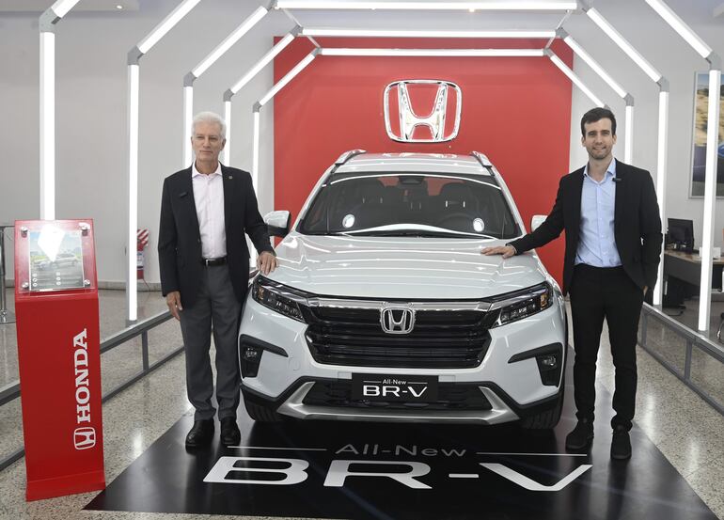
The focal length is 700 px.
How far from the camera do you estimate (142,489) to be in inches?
116

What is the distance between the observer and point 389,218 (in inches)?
157

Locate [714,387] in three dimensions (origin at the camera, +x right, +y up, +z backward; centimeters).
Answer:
(235, -85, -469)

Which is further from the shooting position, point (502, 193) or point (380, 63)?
point (380, 63)

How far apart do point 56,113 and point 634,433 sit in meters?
8.00

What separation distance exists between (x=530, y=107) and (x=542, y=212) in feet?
4.27

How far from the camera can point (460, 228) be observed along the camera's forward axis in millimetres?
3912

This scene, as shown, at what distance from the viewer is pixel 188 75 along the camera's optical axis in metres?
5.42

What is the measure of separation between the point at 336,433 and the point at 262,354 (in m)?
0.81

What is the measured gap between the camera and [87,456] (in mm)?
2941

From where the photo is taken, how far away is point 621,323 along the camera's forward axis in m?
3.25

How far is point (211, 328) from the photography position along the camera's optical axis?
11.4ft

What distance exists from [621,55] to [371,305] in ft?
22.9

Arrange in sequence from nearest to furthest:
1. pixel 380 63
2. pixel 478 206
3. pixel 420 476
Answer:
pixel 420 476
pixel 478 206
pixel 380 63

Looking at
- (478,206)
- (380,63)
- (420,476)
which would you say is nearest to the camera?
(420,476)

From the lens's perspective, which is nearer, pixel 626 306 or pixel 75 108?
pixel 626 306

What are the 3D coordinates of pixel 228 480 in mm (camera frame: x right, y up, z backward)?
(-574, -954, -3033)

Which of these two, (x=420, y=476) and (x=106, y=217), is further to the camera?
(x=106, y=217)

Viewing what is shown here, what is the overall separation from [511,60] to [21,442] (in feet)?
23.0

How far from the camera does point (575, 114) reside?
8.70m

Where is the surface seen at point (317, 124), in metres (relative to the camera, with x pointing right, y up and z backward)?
(-0.56, 1.71, -8.88)

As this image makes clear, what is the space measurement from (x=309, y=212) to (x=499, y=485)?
1.92 meters

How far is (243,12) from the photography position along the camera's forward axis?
8.80 meters
